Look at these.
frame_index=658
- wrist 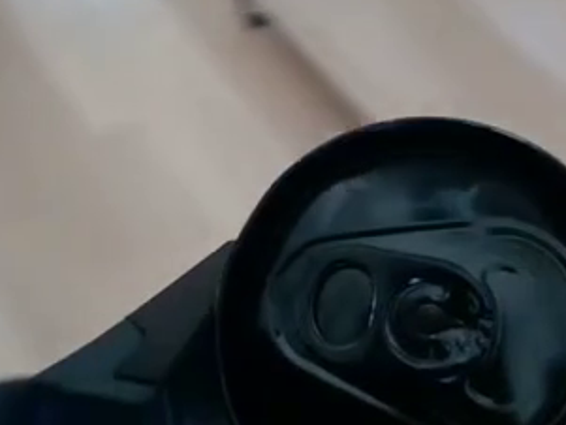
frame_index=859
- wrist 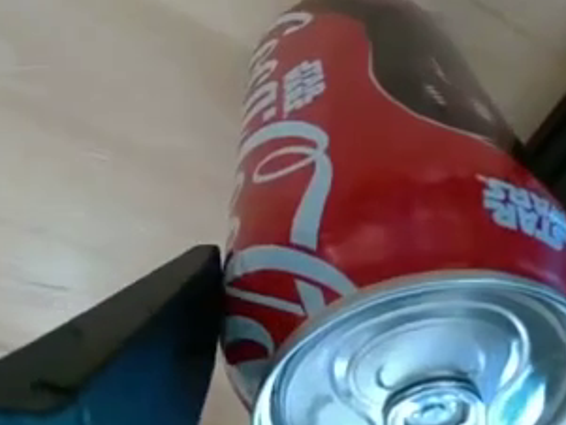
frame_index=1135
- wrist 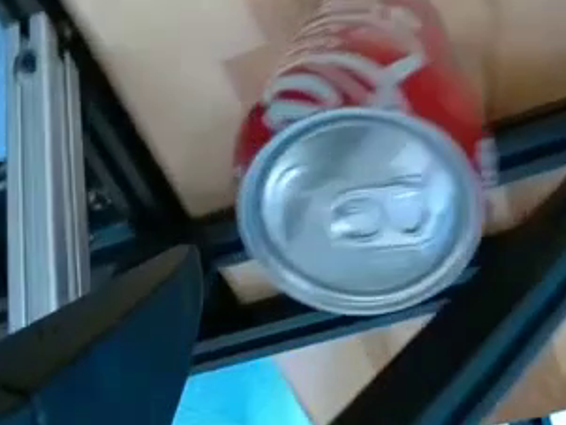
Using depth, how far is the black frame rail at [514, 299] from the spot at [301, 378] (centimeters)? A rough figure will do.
20 cm.
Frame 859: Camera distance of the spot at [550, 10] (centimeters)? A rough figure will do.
17 cm.
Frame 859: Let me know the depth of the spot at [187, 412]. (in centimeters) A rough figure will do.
8 cm.
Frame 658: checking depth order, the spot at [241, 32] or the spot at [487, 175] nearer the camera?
The spot at [487, 175].
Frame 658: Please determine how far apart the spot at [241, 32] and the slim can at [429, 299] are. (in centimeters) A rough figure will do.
39 cm.
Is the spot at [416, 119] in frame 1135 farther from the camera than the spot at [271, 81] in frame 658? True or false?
False.
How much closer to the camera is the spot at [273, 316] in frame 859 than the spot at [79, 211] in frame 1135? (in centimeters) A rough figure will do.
15 cm.
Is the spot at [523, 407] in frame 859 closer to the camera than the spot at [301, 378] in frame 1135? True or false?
True.
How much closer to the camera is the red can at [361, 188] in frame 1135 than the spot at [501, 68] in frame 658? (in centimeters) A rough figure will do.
21 cm.
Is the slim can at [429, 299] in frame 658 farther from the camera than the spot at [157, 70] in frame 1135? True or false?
False.
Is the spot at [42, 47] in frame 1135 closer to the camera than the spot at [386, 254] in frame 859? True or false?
False.
